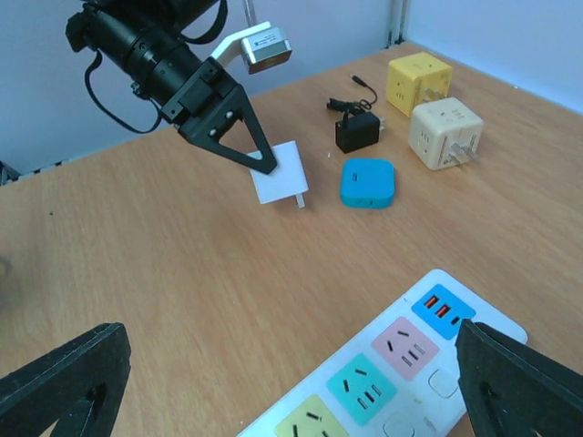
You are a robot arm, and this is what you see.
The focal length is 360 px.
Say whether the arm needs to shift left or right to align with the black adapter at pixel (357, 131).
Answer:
For the black adapter at pixel (357, 131), it's right.
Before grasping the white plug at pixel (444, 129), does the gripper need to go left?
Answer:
No
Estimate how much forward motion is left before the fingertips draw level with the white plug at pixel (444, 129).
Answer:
30.0 cm or so.
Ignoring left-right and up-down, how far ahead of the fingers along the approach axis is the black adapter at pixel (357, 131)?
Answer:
35.7 cm along the approach axis.
